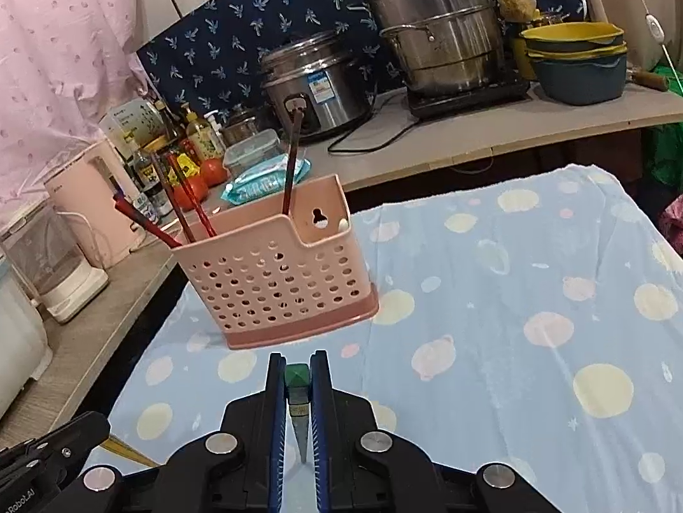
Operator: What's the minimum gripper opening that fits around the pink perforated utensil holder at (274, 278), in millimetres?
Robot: 181
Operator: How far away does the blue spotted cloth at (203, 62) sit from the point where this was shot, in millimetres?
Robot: 1181
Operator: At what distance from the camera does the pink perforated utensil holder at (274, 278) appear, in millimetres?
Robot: 402
